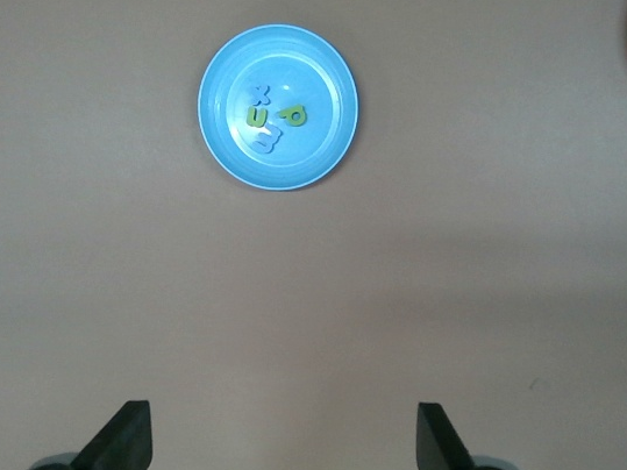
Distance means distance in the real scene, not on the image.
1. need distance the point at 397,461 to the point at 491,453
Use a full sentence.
Going straight from the point at 397,461 to the point at 491,453 covers 13.9cm.
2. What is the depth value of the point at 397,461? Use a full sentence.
Seen from the camera, the point at 397,461 lies at a depth of 65.1cm.
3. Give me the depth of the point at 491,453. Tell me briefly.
The camera depth at the point at 491,453 is 64.7cm.
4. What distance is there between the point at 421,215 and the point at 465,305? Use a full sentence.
Going straight from the point at 421,215 to the point at 465,305 covers 14.0cm.
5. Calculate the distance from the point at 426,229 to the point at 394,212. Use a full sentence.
In the real scene, the point at 426,229 and the point at 394,212 are separated by 4.9cm, point to point.
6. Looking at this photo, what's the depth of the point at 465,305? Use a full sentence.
In camera coordinates, the point at 465,305 has a depth of 62.0cm.
